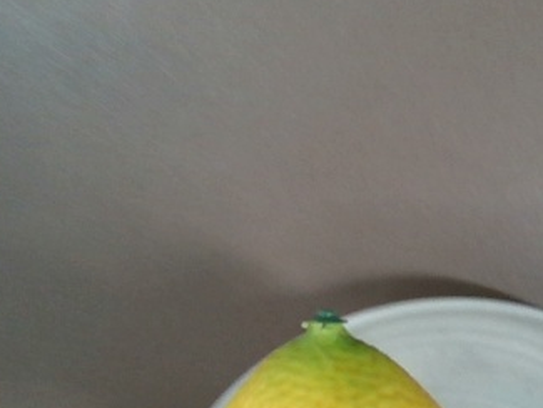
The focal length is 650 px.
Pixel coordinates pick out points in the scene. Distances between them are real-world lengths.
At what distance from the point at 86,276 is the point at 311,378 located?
0.397 ft

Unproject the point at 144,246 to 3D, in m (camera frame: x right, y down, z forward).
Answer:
(-0.042, 0.015, 0.229)

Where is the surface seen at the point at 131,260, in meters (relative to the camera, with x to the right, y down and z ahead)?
(-0.046, 0.020, 0.230)

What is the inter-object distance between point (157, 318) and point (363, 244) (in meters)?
0.075

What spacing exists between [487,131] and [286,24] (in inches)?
2.92

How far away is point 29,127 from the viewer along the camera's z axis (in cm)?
23.1

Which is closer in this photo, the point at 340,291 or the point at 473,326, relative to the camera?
the point at 473,326

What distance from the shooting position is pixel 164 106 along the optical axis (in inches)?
8.84

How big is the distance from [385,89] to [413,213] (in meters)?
0.042

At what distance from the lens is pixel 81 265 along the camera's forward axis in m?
0.232

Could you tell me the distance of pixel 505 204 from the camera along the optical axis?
8.33 inches

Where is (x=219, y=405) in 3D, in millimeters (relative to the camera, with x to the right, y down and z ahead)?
(-16, 65, 209)

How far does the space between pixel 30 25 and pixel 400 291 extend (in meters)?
0.148

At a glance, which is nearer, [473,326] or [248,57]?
[473,326]

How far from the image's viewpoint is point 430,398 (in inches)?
5.52

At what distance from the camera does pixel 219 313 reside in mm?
227

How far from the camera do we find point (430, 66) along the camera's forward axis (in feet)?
0.696

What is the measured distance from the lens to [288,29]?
0.714ft

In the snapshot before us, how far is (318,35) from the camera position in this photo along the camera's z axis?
21.7cm

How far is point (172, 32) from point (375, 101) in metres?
0.069

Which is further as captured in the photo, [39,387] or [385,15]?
[39,387]
